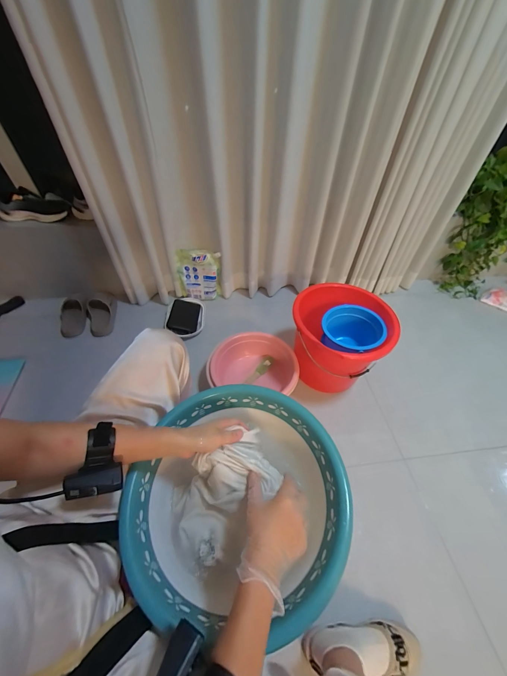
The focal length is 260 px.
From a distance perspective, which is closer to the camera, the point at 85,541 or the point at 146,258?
the point at 85,541

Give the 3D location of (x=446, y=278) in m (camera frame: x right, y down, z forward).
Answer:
(1.089, -0.338, 1.449)

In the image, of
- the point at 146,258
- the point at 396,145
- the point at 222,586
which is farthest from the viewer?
the point at 146,258

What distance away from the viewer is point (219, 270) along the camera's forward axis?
1192mm

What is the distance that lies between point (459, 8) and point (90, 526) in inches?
59.50

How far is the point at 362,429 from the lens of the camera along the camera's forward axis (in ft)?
3.006

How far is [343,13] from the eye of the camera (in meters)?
0.745

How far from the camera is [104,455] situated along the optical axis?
1.238 ft

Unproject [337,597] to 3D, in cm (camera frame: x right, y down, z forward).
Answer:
(19.6, 60.7, 59.9)

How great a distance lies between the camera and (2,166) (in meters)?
0.973

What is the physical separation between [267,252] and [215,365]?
2.201ft

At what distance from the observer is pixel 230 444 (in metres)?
0.461

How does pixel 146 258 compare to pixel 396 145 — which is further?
pixel 146 258

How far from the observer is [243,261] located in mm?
1340

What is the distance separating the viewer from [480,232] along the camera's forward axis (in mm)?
1261

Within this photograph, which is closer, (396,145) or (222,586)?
(222,586)

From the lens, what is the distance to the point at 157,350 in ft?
1.664

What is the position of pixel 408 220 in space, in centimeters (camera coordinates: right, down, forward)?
(68.4, -52.2, 113.6)

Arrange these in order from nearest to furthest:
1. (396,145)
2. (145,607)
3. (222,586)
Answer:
(145,607)
(222,586)
(396,145)

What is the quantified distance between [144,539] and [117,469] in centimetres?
14.4

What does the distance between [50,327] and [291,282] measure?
117.5cm

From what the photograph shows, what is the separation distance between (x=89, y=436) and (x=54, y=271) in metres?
1.189

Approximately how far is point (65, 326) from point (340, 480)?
1.286m
